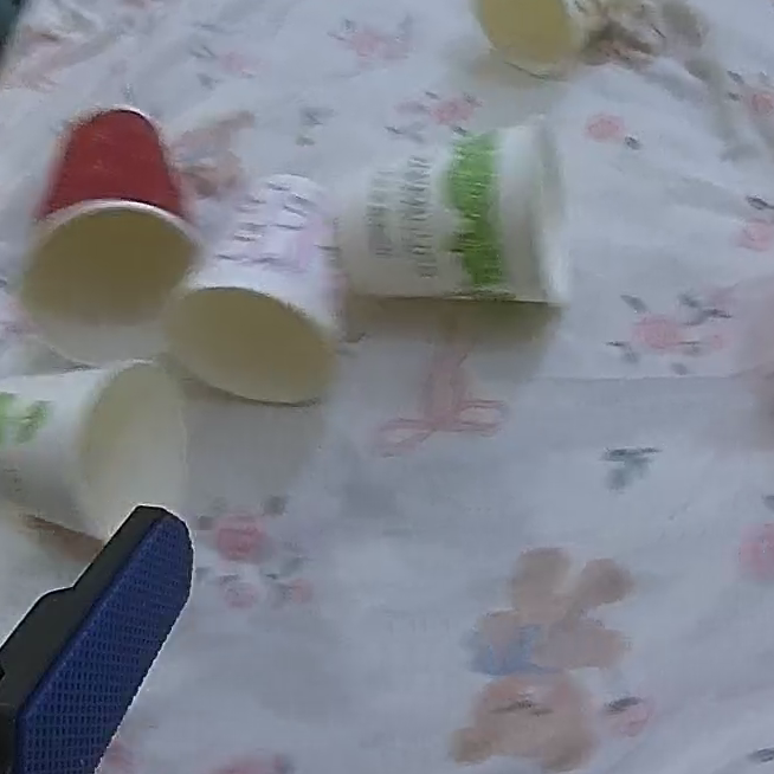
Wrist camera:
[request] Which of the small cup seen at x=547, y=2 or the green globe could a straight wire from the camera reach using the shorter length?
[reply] the green globe
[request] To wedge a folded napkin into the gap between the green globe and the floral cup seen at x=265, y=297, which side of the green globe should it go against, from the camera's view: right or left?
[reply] right
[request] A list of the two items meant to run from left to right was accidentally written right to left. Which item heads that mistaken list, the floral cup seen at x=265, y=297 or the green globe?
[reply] the floral cup
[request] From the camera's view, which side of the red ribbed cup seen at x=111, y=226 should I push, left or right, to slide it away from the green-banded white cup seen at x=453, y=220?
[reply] right
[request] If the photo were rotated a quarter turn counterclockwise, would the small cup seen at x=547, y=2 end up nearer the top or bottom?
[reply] top
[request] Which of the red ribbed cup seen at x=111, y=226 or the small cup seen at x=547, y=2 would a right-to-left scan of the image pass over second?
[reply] the red ribbed cup
